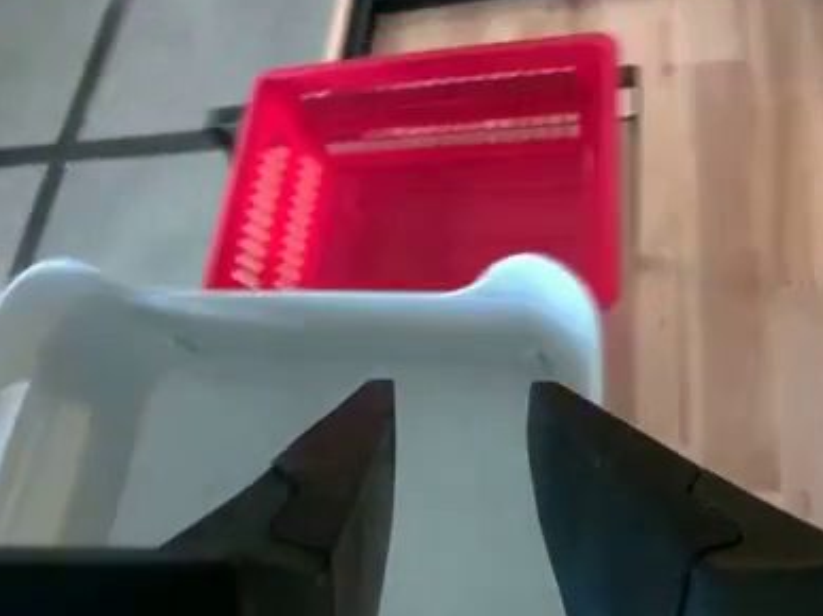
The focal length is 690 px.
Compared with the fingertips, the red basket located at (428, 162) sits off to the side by 0.3 centimeters left.
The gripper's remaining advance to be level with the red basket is 23.3 centimeters.
